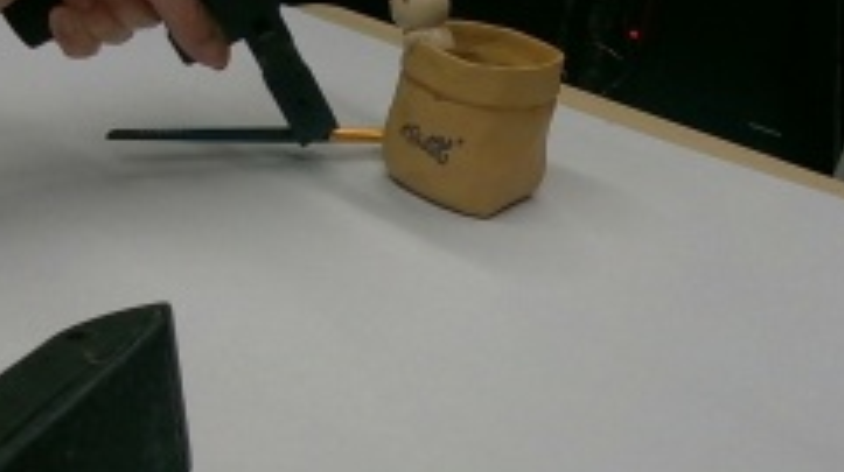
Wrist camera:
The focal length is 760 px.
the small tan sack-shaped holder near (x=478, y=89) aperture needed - 7.5 cm
